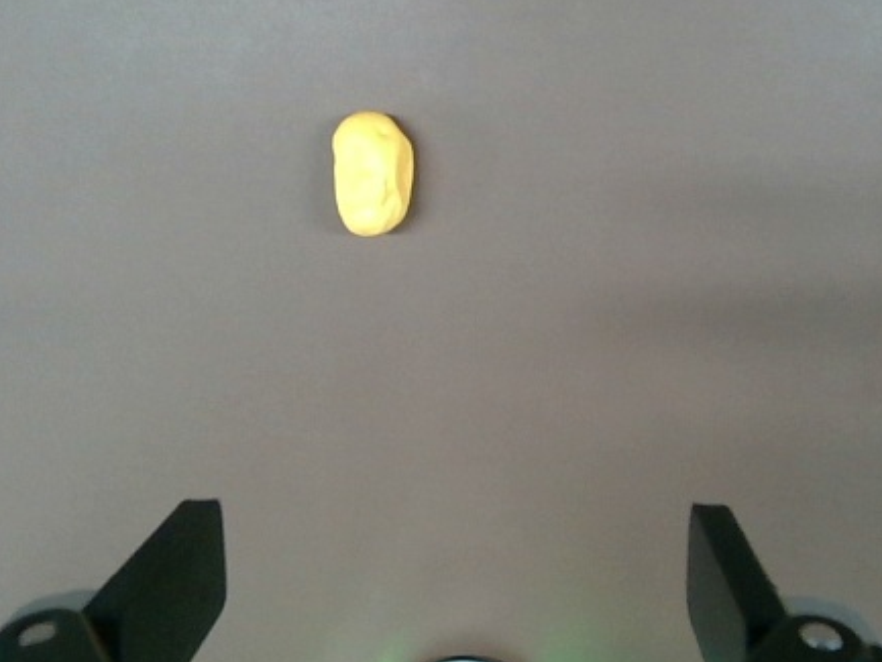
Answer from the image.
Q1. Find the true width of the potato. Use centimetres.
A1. About 6.1cm.

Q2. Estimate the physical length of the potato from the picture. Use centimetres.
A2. About 9.2cm.

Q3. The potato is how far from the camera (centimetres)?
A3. About 57.9cm.

